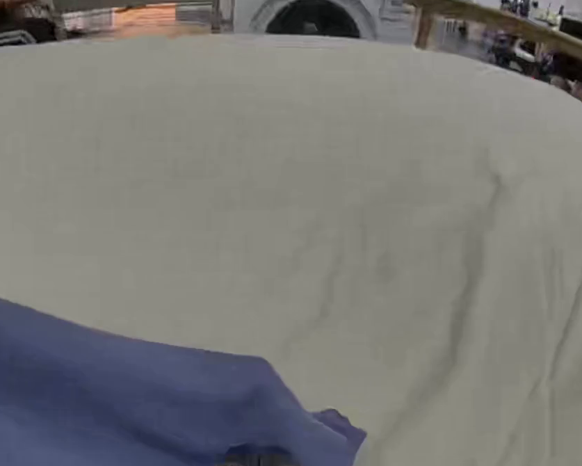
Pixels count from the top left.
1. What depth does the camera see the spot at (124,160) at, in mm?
275 mm
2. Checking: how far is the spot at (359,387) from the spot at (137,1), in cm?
173.3 cm
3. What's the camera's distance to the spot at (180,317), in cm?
16.3 cm
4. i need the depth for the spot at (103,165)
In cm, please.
26.6 cm
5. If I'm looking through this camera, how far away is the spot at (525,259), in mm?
221 mm
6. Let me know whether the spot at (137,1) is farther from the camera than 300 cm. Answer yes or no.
no
